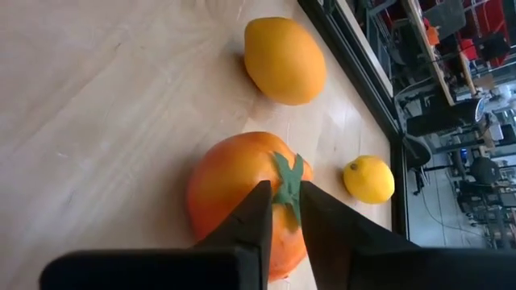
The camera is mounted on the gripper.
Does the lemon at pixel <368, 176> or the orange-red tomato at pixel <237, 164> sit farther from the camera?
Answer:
the lemon
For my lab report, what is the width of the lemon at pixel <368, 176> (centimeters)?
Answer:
5.6 cm
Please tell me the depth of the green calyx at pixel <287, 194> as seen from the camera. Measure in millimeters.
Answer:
120 mm
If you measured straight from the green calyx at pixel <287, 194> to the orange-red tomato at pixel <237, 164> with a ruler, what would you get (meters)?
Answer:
0.027 m
